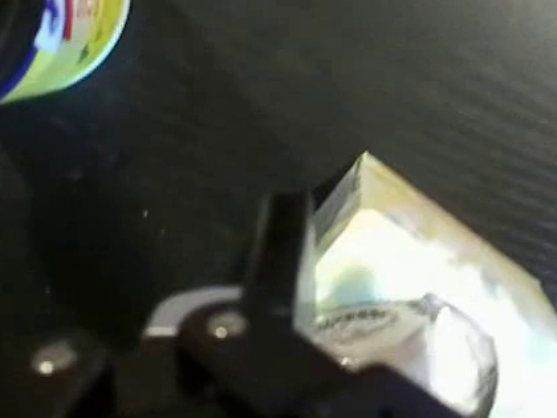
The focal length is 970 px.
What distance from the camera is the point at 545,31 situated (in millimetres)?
462

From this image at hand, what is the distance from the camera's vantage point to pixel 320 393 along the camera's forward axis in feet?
0.322

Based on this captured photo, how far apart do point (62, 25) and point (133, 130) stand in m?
0.120

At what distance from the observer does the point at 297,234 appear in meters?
0.145

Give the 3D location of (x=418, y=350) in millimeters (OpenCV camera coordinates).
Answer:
(52, 53, 362)

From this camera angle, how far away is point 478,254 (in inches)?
17.36

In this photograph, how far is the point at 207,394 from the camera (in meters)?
0.112

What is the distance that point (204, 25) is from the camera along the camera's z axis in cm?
47.6

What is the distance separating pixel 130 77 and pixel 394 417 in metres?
0.408

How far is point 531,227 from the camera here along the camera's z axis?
1.580 feet

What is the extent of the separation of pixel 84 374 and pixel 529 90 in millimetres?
394

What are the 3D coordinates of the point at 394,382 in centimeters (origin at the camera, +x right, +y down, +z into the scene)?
(1.2, 1.7, 9.8)

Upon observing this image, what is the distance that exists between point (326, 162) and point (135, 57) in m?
0.106

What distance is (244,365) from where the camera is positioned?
111 mm

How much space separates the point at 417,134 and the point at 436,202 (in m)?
0.036

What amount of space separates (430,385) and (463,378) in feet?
0.043

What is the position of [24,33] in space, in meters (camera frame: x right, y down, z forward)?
(-0.061, -0.043, 0.243)

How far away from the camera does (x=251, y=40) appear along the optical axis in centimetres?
47.5
